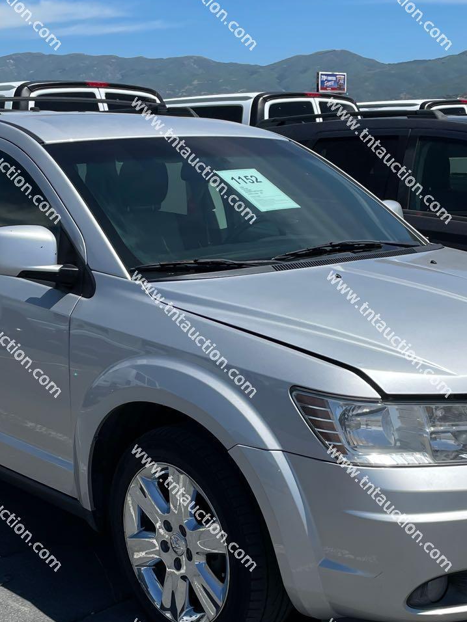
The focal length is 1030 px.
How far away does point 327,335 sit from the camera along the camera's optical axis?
3.25 m

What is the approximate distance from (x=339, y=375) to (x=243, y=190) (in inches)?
61.2

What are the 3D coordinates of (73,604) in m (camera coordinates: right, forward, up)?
(-0.64, 4.05, -1.17)

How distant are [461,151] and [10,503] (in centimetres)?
374

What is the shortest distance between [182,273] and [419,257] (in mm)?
1095

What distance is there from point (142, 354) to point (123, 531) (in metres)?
0.69

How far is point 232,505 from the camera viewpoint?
10.6 ft

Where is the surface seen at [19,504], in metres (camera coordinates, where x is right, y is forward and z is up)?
(-1.08, 5.12, -0.97)

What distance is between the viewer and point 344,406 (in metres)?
3.04

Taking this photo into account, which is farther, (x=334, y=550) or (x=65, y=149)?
(x=65, y=149)

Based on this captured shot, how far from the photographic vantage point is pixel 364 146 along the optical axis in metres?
7.49

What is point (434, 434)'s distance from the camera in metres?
3.05

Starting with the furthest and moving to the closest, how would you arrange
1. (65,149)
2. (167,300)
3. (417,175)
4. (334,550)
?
(417,175) → (65,149) → (167,300) → (334,550)

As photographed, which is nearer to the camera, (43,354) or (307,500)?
(307,500)

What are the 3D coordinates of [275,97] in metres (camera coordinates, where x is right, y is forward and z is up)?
(0.48, 11.93, 2.39)

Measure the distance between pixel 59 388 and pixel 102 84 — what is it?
3925mm

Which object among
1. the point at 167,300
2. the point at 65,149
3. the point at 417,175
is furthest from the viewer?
the point at 417,175

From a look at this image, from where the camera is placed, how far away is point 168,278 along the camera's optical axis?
379 centimetres

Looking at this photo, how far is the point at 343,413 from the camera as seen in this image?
9.98 feet

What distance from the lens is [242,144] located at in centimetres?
484

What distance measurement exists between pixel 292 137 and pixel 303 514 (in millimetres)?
5209

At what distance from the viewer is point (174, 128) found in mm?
4754

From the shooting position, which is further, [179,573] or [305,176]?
[305,176]
